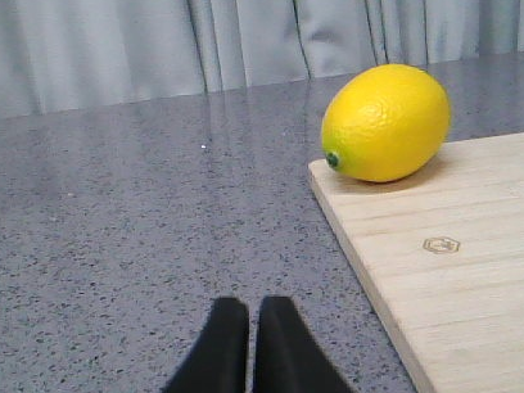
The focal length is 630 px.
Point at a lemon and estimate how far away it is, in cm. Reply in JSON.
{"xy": [388, 122], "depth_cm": 34.9}
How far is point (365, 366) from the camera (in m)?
0.256
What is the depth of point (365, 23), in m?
0.728
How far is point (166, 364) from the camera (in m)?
0.272
